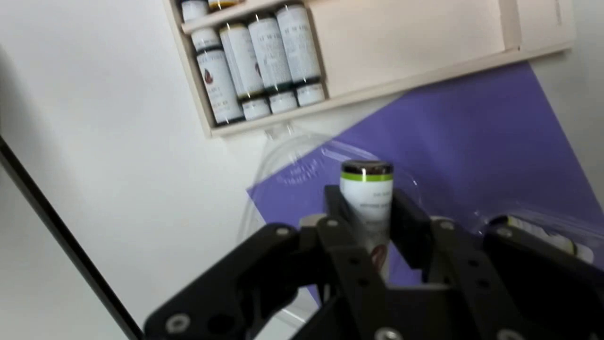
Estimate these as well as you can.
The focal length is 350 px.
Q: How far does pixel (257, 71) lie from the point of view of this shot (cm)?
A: 28.2 cm
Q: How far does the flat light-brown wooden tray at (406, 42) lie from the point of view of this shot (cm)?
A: 28.2 cm
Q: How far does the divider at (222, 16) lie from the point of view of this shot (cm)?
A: 27.4 cm
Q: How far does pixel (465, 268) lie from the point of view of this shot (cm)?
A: 9.5 cm
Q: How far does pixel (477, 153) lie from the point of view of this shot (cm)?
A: 29.5 cm
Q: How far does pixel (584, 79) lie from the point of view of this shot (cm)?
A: 27.4 cm
